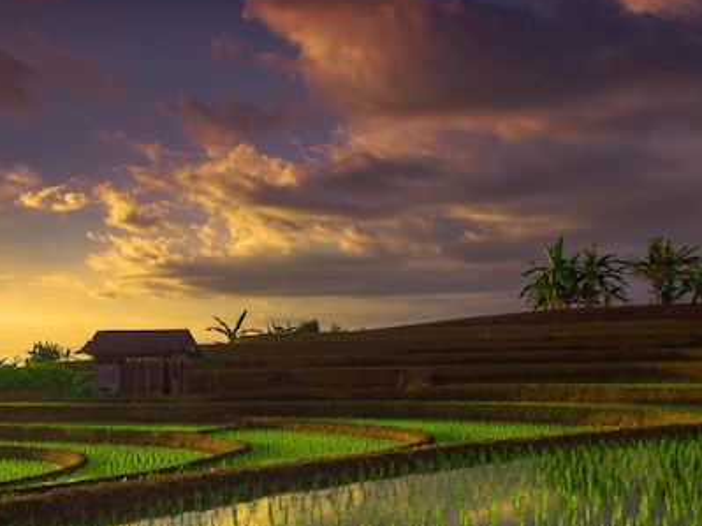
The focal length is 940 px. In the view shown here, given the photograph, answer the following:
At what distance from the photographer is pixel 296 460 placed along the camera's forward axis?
44.3 feet

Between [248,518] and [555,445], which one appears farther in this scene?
[555,445]

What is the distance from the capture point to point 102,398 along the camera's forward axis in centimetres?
2917

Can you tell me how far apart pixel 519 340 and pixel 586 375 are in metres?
7.50

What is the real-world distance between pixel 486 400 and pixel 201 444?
9975 millimetres

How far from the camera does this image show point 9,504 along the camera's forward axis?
9.21m

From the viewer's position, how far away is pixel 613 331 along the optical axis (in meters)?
35.7

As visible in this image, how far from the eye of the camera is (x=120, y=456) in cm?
1597

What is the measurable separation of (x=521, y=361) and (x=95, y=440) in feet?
51.9

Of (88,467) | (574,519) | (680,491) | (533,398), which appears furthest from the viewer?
(533,398)

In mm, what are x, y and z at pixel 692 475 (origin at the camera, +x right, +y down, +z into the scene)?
(4208, 2632, 11682)

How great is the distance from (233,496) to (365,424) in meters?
8.89

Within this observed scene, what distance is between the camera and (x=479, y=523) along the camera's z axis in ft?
29.6

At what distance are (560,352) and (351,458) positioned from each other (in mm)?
19692

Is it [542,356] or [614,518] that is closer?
[614,518]

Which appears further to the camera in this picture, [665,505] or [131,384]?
[131,384]

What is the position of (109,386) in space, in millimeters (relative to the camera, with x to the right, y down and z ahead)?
(-7983, 4084, 30613)

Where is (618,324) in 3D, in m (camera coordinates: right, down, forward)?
(11.13, 2.58, 39.49)

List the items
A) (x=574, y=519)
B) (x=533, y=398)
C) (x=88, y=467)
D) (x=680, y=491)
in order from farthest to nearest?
(x=533, y=398) → (x=88, y=467) → (x=680, y=491) → (x=574, y=519)

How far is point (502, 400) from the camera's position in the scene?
989 inches

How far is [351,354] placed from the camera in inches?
1407

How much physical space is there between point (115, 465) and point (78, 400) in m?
15.2

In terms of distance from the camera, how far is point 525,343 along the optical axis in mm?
34174
